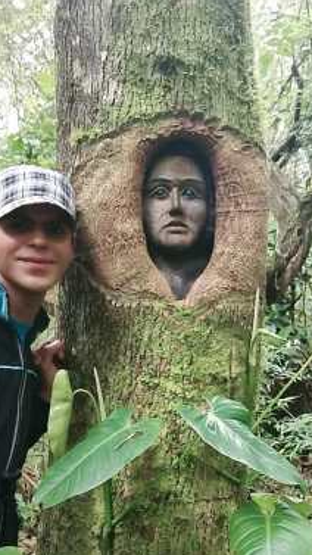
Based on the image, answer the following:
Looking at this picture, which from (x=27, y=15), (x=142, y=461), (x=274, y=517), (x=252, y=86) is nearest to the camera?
(x=274, y=517)

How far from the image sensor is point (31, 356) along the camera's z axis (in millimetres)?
2098

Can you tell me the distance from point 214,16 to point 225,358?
101 cm

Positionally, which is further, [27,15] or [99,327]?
[27,15]

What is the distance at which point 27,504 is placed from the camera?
14.2 ft

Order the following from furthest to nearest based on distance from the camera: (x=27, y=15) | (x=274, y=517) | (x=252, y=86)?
(x=27, y=15) > (x=252, y=86) > (x=274, y=517)

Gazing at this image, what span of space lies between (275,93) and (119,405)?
5403 millimetres

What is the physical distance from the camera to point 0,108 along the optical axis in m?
13.5

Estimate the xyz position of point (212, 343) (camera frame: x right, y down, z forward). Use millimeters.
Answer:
(160, 187, 2045)

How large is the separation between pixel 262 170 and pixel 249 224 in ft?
0.59

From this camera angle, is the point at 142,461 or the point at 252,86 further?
the point at 252,86

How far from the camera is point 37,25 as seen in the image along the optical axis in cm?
1155

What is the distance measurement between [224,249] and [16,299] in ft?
2.01

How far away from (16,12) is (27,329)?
35.1 feet

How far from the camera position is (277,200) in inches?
210

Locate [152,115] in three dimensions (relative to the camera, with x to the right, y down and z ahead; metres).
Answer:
(-0.01, -0.46, 2.13)

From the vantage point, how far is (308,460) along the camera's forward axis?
16.6 feet

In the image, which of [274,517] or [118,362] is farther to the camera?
[118,362]

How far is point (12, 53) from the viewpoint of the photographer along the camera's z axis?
12330mm

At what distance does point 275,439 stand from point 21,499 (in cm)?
164

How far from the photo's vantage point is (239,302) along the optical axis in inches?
83.2

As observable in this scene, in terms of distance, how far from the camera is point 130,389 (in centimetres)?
202

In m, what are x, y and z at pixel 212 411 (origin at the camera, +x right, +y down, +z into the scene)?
(0.14, 0.32, 1.74)
